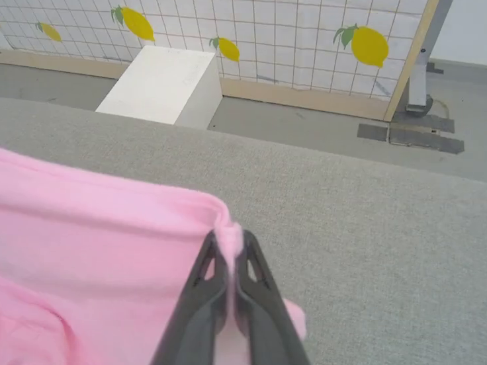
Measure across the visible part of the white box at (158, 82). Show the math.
True size ~ 27.4 cm
Endpoints: (121, 76), (221, 93)
Size in pixels = sqrt((221 - 121)**2 + (93 - 76)**2) = 101 px
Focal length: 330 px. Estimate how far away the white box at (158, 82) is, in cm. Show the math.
Depth = focal length * true size / size in pixels = 330 * 27.4 / 101 = 89.5 cm
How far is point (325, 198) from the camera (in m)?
0.339
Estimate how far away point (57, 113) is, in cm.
48.6
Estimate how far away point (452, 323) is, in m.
0.258
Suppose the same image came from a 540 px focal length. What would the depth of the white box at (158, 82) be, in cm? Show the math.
Depth = focal length * true size / size in pixels = 540 * 27.4 / 101 = 146.5 cm
